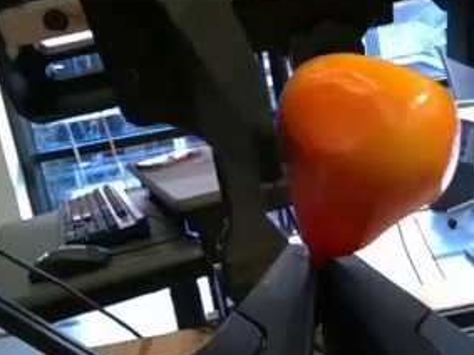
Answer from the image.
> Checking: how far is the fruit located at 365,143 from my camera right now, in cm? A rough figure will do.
Depth: 8 centimetres.
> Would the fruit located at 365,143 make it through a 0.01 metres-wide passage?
No.
